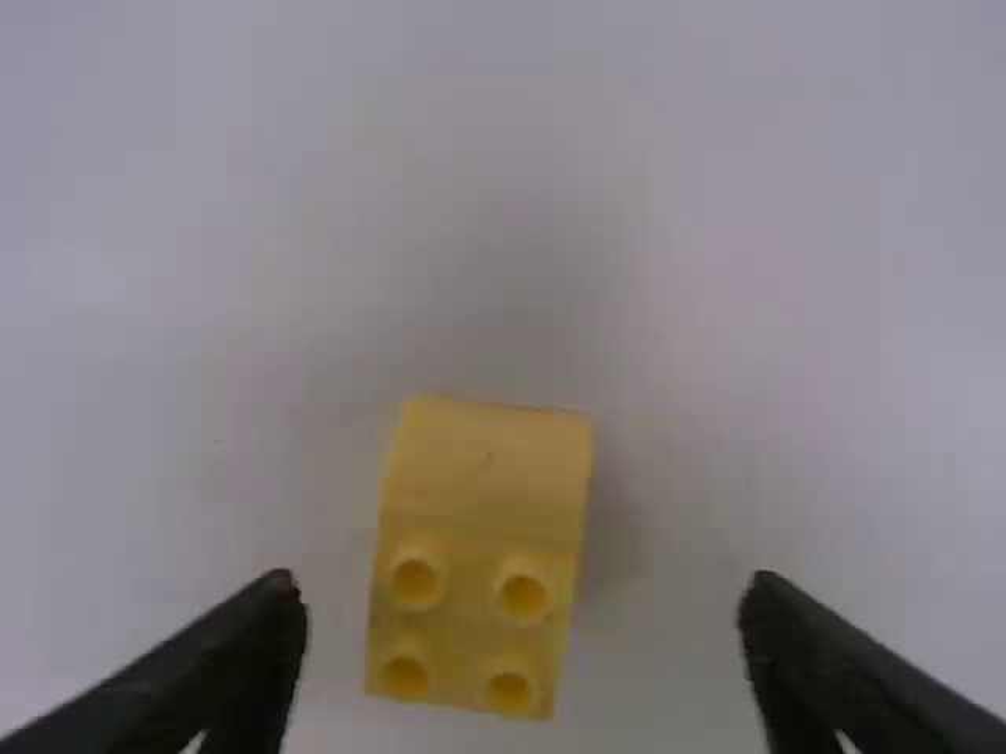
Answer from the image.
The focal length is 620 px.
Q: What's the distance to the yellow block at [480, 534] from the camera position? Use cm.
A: Roughly 8 cm
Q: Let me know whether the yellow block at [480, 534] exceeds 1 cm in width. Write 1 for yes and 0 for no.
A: 1
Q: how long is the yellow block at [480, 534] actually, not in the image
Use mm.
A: Roughly 43 mm
